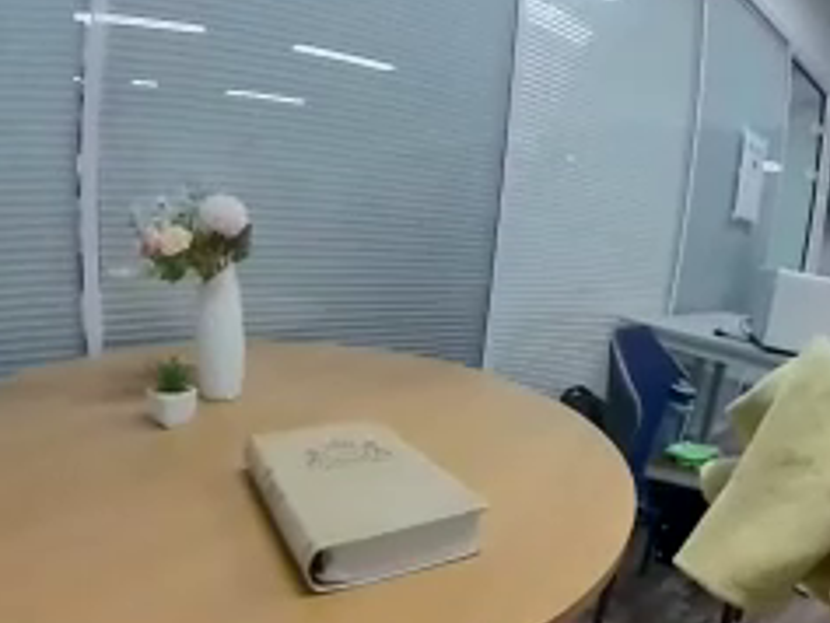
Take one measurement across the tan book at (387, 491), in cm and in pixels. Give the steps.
Real size ~ 15.9 cm
Endpoints: (275, 517), (453, 477)
Size in the image = sqrt((453 - 275)**2 + (517 - 477)**2) = 182 px
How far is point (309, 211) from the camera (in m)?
1.188
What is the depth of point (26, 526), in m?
0.397
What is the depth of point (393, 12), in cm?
114.5
